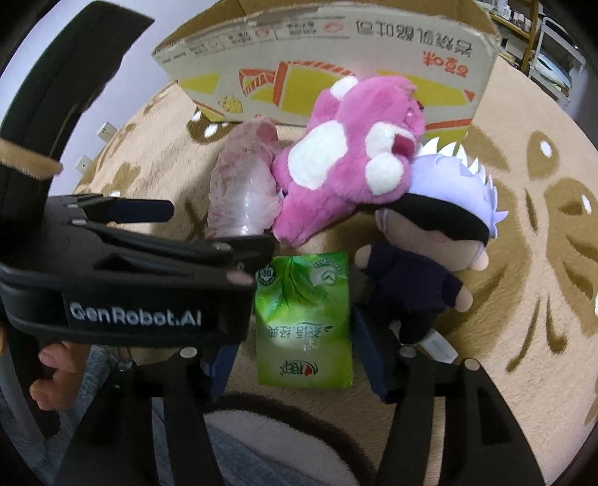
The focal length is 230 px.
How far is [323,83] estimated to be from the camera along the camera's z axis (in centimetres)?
11.9

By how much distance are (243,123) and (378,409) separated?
8.18 inches

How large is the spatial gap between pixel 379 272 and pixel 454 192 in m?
0.056

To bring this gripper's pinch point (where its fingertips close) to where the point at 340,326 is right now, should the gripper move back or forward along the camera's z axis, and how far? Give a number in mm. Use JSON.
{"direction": "back", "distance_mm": 25}

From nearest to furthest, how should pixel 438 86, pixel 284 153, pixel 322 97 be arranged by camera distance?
pixel 438 86 → pixel 322 97 → pixel 284 153

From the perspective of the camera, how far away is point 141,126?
10.43 inches

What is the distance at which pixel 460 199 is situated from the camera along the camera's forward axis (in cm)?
8.9

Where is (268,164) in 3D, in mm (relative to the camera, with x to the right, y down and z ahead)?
(-18, -52, 136)

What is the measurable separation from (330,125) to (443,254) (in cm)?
8.9

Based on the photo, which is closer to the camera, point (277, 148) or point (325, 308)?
point (325, 308)

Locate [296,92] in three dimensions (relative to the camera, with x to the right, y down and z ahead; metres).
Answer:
(-0.001, -0.109, 0.136)

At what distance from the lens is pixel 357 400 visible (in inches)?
4.59

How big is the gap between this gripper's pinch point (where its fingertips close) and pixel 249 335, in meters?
0.044

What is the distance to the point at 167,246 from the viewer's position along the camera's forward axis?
0.066 metres

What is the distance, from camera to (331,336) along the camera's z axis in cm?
10.3

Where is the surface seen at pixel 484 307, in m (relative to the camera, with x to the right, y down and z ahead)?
(0.119, 0.038, 0.108)

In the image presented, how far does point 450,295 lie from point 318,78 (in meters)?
0.146

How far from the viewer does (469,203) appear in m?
0.088

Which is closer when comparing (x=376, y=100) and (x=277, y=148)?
(x=376, y=100)

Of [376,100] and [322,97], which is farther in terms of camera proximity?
[322,97]

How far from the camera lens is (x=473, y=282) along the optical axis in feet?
0.374

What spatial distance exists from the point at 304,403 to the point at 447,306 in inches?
4.09

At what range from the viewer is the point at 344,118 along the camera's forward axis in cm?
10.4

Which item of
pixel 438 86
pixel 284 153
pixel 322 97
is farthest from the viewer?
pixel 284 153

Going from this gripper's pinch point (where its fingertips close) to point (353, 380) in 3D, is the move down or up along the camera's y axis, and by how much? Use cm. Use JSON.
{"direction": "down", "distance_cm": 4.4}

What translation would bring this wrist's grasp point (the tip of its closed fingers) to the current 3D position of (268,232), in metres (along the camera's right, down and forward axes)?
(-0.020, -0.047, 0.024)

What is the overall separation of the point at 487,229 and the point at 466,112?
6.8 cm
